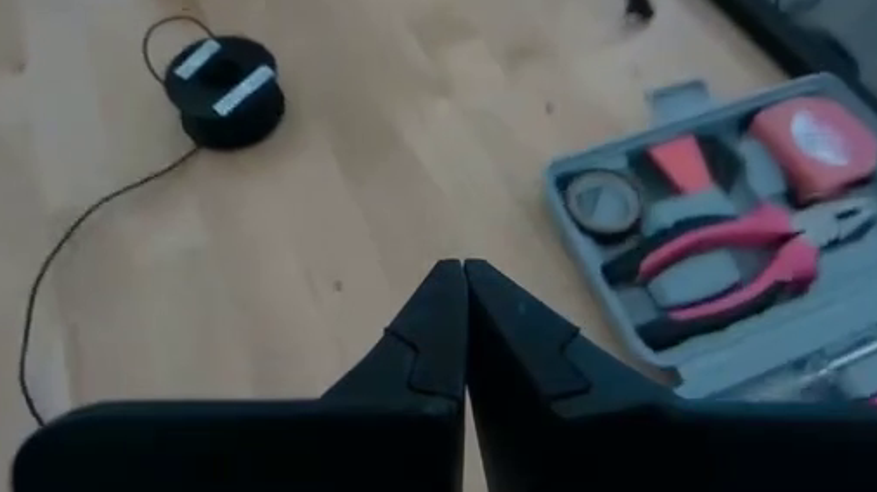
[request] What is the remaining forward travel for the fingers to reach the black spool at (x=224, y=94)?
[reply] 23.5 centimetres along the approach axis.
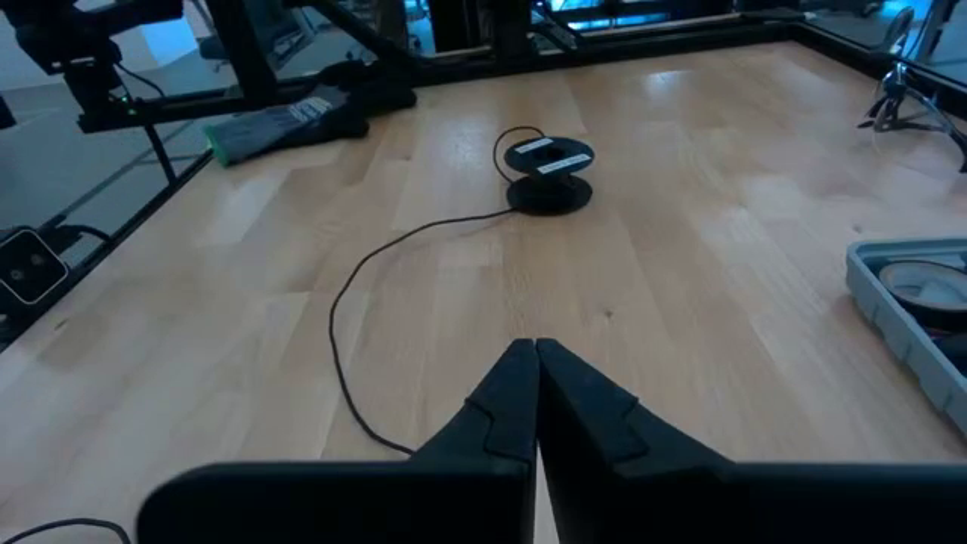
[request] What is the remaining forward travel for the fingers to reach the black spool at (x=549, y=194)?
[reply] 27.1 centimetres along the approach axis.
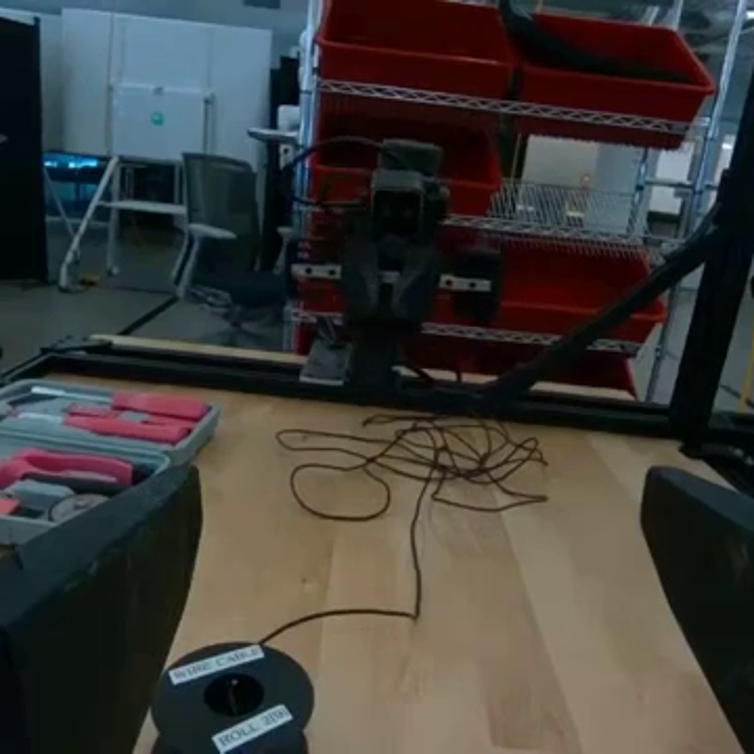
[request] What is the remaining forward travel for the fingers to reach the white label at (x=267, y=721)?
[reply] 11.5 centimetres along the approach axis.
